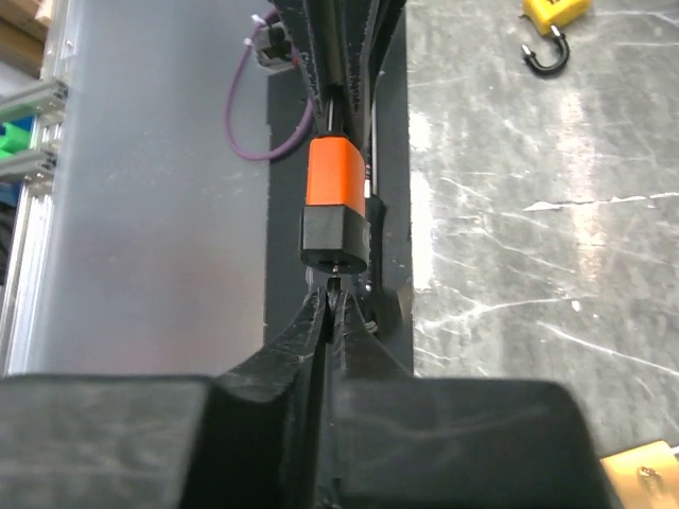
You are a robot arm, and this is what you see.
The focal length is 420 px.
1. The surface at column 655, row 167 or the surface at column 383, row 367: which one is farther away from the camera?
The surface at column 655, row 167.
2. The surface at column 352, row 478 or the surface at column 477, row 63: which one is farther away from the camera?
The surface at column 477, row 63.
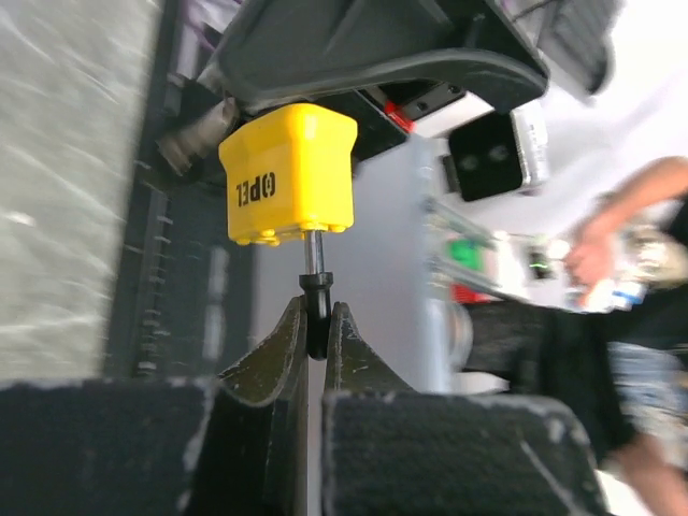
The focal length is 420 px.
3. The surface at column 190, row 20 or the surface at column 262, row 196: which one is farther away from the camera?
The surface at column 190, row 20.
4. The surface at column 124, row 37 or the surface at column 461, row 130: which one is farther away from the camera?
The surface at column 124, row 37.
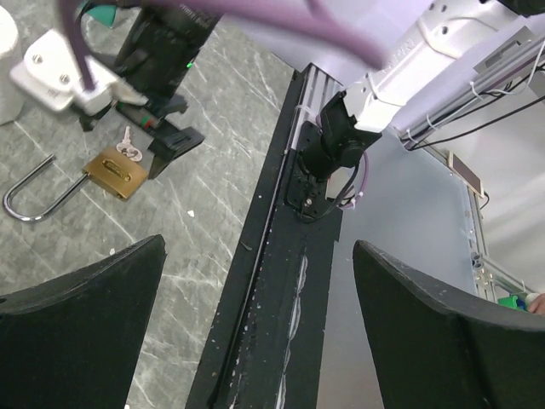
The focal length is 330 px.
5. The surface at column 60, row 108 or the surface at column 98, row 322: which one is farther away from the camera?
The surface at column 60, row 108.
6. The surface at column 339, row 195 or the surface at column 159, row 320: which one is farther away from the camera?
The surface at column 339, row 195.
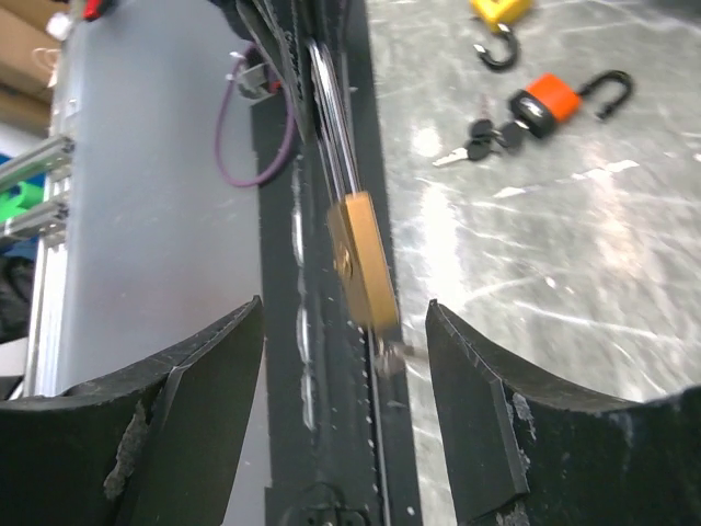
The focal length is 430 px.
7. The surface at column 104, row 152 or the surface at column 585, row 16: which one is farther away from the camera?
The surface at column 104, row 152.
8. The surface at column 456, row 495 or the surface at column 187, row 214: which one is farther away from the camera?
The surface at column 187, row 214.
